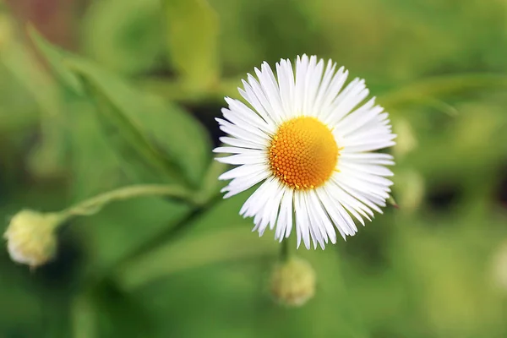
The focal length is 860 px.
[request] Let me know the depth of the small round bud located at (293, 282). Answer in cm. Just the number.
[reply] 9.6
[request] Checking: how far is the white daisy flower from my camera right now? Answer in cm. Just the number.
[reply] 8.3
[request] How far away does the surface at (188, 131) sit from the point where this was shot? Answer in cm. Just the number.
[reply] 11.0
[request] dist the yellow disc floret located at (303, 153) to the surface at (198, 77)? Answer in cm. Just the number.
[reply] 3.4
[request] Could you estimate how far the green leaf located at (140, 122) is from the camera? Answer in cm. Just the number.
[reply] 10.3
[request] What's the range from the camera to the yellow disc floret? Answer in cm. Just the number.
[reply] 8.3
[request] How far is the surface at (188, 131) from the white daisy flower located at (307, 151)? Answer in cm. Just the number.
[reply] 3.1
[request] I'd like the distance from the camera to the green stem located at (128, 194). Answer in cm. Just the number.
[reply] 8.7
